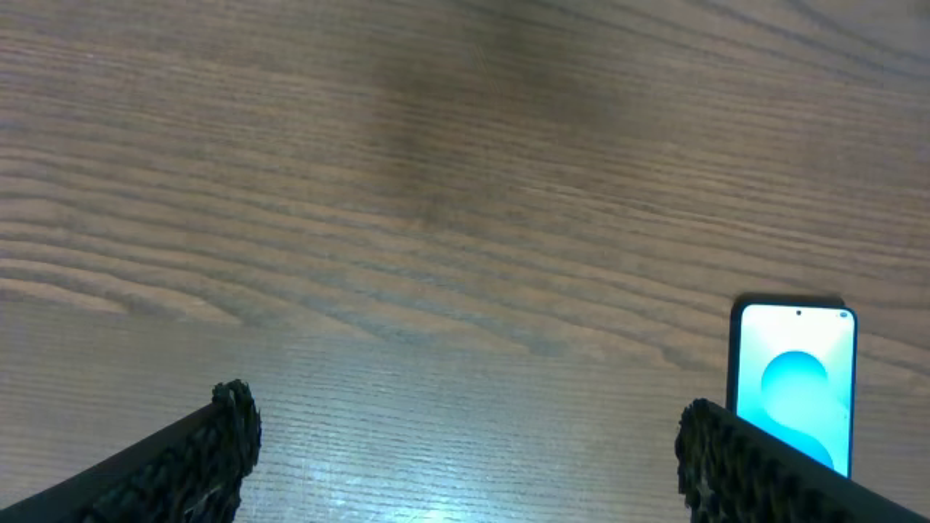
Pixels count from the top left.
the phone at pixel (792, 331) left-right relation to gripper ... Right.
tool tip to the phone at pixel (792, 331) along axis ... 16 cm.
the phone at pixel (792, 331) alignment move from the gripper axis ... Right: 19 cm, down: 9 cm.
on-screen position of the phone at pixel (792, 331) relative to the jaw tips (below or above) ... Above.
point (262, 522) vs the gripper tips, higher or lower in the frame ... Lower.
